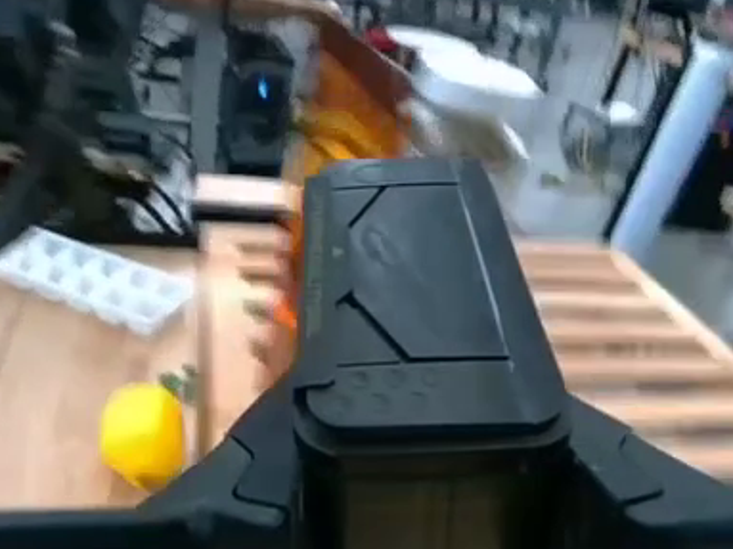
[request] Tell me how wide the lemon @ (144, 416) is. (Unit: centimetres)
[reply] 4.8
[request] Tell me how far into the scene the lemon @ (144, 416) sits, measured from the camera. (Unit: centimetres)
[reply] 36.6
